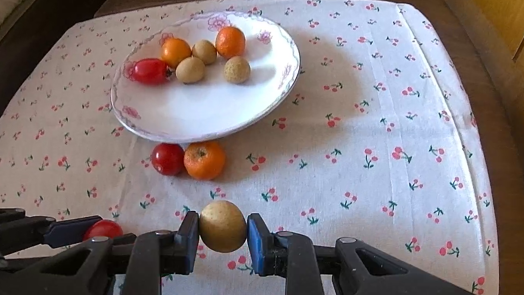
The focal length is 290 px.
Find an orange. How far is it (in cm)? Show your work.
Location: (204, 158)
Opposite edges: (184, 160), (225, 160)
Span in the image = 225 − 184 = 41 px
True span ≈ 3.2 cm
Distance from the camera = focal length × true span / span in the image = 290 × 3.2 / 41 = 22.6 cm
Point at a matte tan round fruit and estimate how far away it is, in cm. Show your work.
Location: (222, 221)
Opposite edges: (222, 200), (222, 252)
Span in the image = 252 − 200 = 52 px
True span ≈ 2.6 cm
Distance from the camera = focal length × true span / span in the image = 290 × 2.6 / 52 = 14.5 cm
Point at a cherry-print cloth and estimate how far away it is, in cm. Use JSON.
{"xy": [370, 151], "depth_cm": 21.6}
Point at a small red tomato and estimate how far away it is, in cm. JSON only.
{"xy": [168, 156], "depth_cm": 22.9}
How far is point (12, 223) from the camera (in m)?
0.153
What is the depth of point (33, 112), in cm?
32.5
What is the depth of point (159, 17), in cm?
39.0
